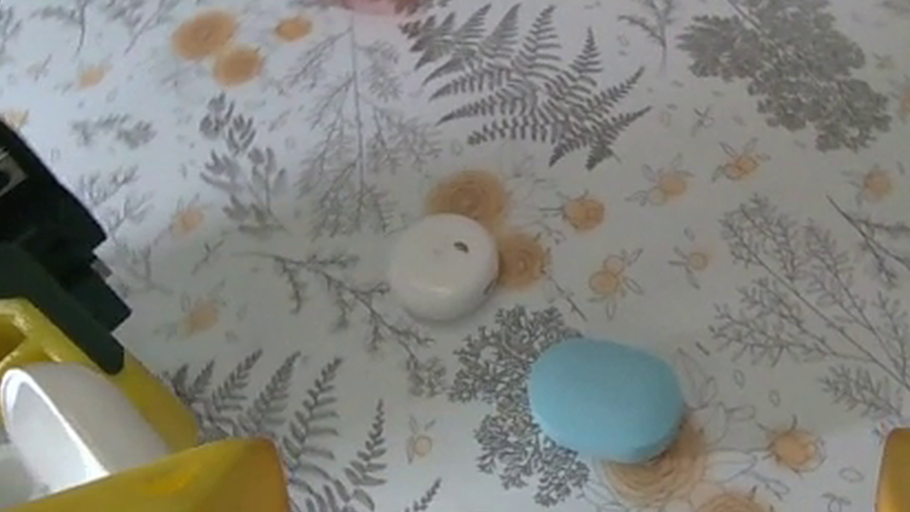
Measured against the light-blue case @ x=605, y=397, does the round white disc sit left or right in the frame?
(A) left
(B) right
(A) left
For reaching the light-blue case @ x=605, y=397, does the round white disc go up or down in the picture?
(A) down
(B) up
(A) down
